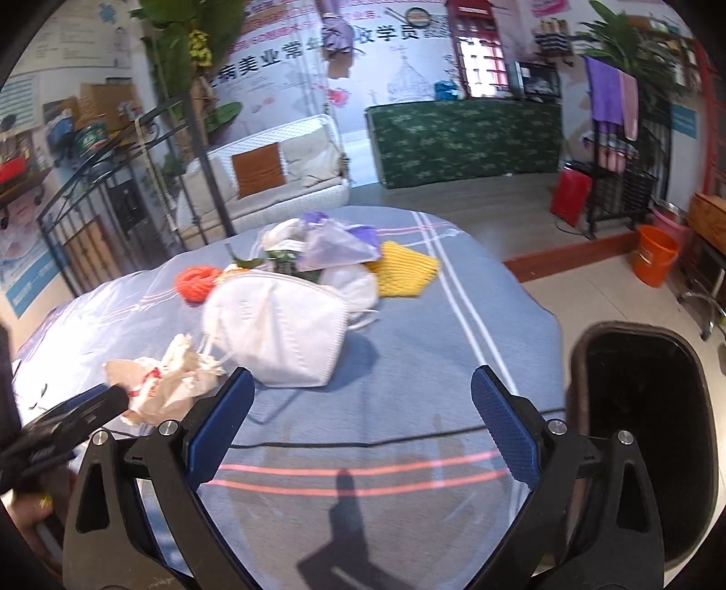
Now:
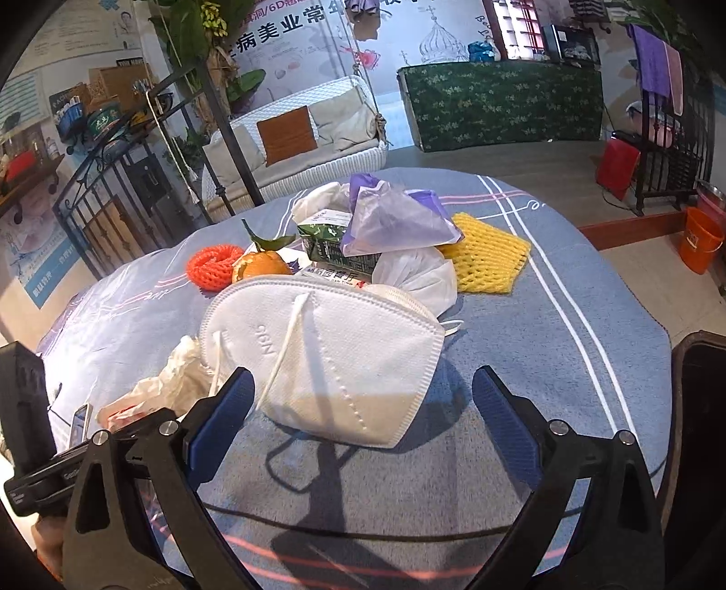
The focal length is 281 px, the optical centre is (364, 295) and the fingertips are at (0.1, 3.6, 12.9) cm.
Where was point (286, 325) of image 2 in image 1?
[259, 300]
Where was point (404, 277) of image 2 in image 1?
[340, 285]
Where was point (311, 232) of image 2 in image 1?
[276, 256]
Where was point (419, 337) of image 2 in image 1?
[338, 307]
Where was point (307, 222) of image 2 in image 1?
[273, 248]
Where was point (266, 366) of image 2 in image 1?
[244, 327]
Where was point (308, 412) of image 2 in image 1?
[269, 357]
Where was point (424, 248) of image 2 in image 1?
[354, 265]
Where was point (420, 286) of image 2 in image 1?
[351, 290]
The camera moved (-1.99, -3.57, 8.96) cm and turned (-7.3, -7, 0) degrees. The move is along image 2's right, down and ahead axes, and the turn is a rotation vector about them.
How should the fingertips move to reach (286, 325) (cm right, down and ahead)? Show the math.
Same point in image 1: (259, 300)
Lens distortion: small
With the camera's turn undone = (259, 300) rotated by (7.3, 7, 0) degrees = (296, 265)
Shift in y = 265 - 325 = -60 px
Pixels from centre = 265 - 295 = -30 px
Depth = (focal length · move down - pixels from centre · move ahead) / shift = (281 · (-3.57) - (-30) · 8.96) / (-60) = (-1003.17 - (-268.8)) / (-60) = -734.37 / (-60) = 12.2 cm
Right of the camera = (x - centre x) · depth / focal length = (286 - 364) · 12.2 / 281 = -3.4 cm
Down from the camera = (y - centre y) · depth / focal length = (325 - 295) · 12.2 / 281 = 1.3 cm
From the fingertips = (right, down, depth) - fingertips = (-3.4, 1.3, 12.2) - (0.1, 3.6, 12.9) = (-3.5, -2.3, -0.7) cm
If I closed now, would that point be between the fingertips? no
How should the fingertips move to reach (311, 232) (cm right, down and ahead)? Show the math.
Same point in image 1: (276, 256)
Lens distortion: too large to triangulate
Depth ≈ 26.8 cm
Right of the camera ≈ -5.3 cm
Down from the camera ≈ -6.2 cm
From the fingertips = (right, down, depth) - fingertips = (-5.3, -6.2, 26.8) - (0.1, 3.6, 12.9) = (-5.4, -9.8, 13.9) cm
If I closed now, would that point be between the fingertips? no
